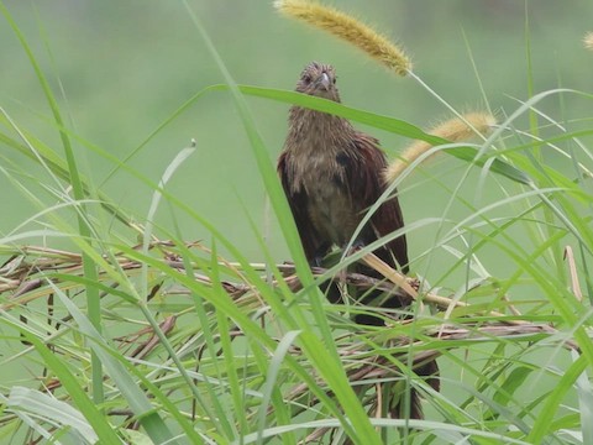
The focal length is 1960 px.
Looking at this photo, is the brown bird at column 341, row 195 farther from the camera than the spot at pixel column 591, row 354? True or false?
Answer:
True
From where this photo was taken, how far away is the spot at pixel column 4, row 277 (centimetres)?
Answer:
144 cm from the camera.
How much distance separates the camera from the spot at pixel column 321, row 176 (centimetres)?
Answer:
Estimated at 188 cm.
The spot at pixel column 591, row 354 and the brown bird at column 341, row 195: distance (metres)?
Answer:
Around 0.78 m.
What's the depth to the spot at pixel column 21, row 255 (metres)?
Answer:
Roughly 1.43 m.
